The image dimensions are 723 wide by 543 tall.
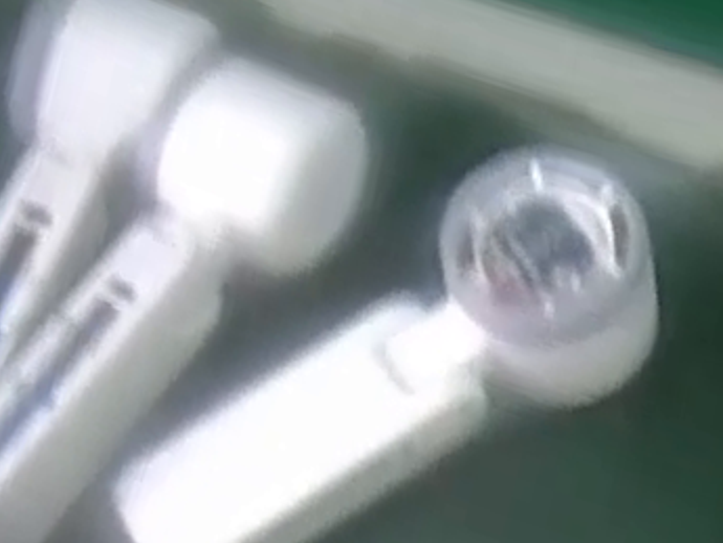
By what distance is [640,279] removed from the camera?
16.59 inches

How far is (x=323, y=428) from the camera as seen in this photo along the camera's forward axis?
415mm

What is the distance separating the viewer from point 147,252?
1.451 feet

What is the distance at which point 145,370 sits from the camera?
44.5 centimetres

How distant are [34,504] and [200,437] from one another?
5.4 centimetres

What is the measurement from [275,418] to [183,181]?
0.08m

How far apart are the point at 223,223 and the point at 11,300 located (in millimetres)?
65

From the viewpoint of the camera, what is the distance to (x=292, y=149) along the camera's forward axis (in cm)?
45.7

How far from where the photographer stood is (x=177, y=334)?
45.2cm

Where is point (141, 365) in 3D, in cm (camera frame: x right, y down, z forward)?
(-6.4, 2.7, 44.2)

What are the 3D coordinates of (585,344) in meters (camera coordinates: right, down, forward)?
(0.063, 0.020, 0.421)

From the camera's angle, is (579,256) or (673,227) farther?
(673,227)

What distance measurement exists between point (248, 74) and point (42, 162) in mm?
69

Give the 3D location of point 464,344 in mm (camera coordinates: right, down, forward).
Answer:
(29, 21, 429)

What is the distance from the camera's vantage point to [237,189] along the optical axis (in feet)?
1.48

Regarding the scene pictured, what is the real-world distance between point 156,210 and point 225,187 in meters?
0.02

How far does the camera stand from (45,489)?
1.412 feet

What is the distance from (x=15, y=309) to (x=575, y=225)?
160 millimetres

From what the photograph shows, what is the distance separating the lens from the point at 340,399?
0.42m

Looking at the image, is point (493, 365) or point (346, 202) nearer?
point (493, 365)

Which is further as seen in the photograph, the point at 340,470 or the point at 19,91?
the point at 19,91
